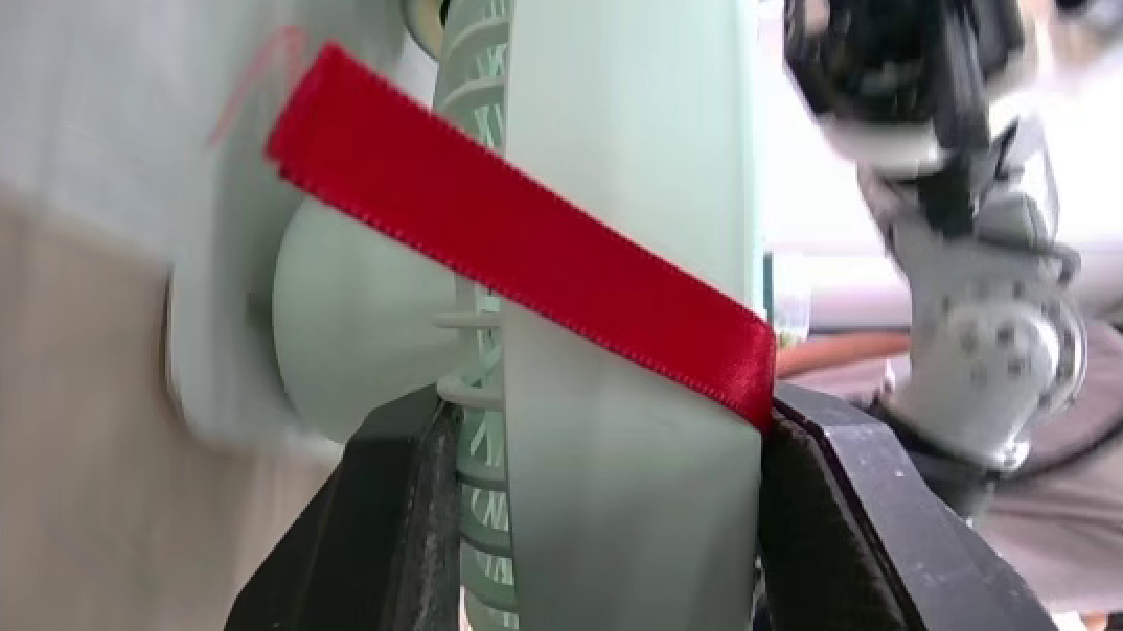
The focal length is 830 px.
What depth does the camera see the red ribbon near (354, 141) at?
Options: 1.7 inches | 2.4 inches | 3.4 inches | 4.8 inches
2.4 inches
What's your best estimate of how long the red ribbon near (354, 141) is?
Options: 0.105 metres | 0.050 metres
0.050 metres
